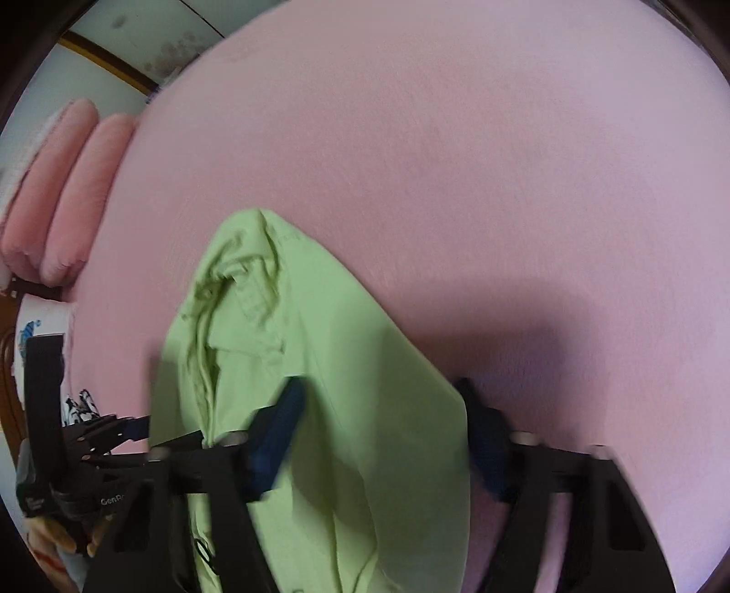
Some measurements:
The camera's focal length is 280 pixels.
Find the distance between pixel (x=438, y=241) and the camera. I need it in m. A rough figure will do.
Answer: 0.14
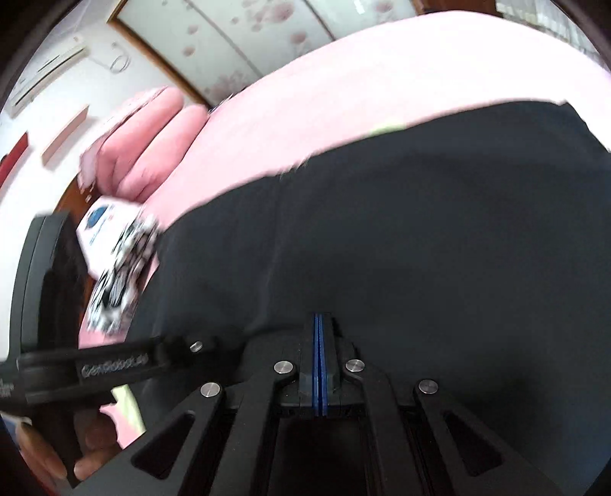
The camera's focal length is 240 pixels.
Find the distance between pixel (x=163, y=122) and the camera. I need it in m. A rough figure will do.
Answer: 0.98
